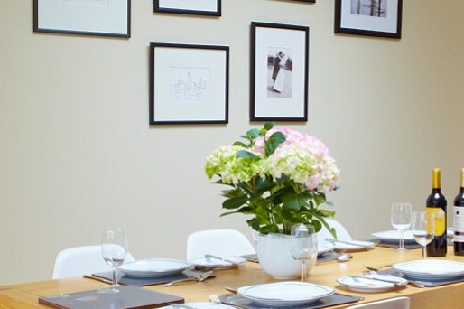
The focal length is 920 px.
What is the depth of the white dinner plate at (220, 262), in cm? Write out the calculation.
Edge pixels: (189, 259), (243, 265)
Physical size: about 17.7 cm
Apparent size = sqrt((243 - 189)^2 + (265 - 259)^2) = 54 px
Depth = focal length * physical size / apparent size = 920 * 17.7 / 54 = 301.6 cm
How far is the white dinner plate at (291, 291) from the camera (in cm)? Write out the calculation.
Edge pixels: (238, 295), (333, 288)
Physical size: about 25.5 cm
Apparent size = sqrt((333 - 238)^2 + (295 - 288)^2) = 95 px
Depth = focal length * physical size / apparent size = 920 * 25.5 / 95 = 246.9 cm
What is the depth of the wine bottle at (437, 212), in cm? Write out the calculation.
Edge pixels: (436, 168), (436, 257)
Physical size: about 30.6 cm
Apparent size = 257 - 168 = 89 px
Depth = focal length * physical size / apparent size = 920 * 30.6 / 89 = 316.3 cm
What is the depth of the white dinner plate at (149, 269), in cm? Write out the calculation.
Edge pixels: (118, 270), (189, 264)
Physical size: about 21.9 cm
Apparent size = sqrt((189 - 118)^2 + (270 - 264)^2) = 71 px
Depth = focal length * physical size / apparent size = 920 * 21.9 / 71 = 283.8 cm
